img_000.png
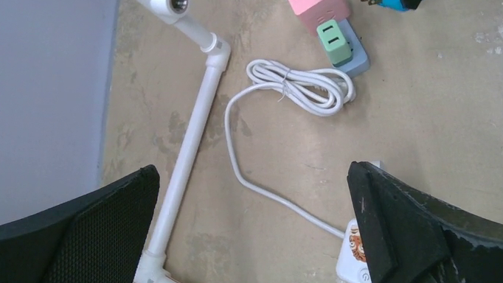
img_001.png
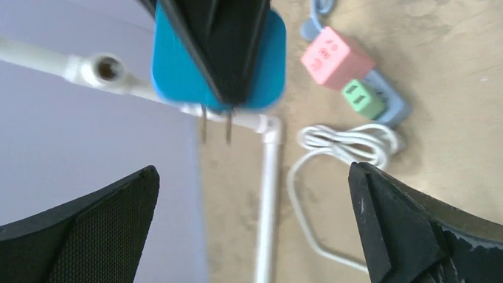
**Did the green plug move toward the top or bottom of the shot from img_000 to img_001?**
Bottom.

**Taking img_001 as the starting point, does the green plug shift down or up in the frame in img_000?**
Up.

